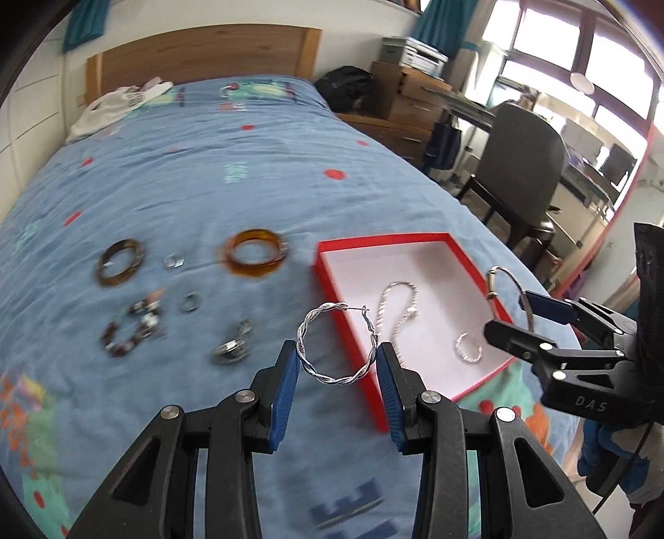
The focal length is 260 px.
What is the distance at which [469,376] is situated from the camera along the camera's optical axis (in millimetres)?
247

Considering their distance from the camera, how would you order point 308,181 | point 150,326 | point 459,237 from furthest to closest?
1. point 308,181
2. point 459,237
3. point 150,326

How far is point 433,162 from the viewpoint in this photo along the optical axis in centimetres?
152.1

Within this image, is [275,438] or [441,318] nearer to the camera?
[275,438]

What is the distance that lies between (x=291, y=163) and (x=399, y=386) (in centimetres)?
51.9

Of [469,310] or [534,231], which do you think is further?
[534,231]

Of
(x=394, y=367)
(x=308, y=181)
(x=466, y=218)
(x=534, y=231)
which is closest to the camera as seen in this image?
(x=394, y=367)

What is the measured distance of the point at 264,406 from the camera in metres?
0.074

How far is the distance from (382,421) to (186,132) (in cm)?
83.5

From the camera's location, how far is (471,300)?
316 millimetres

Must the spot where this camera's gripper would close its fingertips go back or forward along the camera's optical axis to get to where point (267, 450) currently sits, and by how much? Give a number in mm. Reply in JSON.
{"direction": "back", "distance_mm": 65}

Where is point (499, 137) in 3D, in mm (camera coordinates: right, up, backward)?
(697, 625, -802)

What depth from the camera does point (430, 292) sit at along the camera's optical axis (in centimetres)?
31.6

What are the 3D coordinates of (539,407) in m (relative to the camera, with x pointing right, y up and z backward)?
(0.260, -0.160, -0.220)

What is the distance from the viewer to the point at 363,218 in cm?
39.3

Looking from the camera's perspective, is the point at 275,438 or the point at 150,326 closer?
the point at 275,438

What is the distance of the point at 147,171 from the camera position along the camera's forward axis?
0.390m

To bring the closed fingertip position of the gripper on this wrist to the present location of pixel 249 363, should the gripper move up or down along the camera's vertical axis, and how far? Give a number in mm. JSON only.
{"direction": "down", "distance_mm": 38}

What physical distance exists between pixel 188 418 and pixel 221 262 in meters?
0.236

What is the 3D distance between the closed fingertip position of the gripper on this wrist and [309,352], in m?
0.104

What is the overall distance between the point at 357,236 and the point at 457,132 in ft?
5.293

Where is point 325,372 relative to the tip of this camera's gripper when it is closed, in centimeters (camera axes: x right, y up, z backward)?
(-1.0, -4.6, -8.7)

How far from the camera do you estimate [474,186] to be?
102.3cm

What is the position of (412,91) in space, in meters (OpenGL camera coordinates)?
(0.484, 1.234, -1.256)

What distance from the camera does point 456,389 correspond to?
0.234 meters

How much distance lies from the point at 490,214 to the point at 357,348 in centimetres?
156.8

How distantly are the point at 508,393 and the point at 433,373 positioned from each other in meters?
0.107
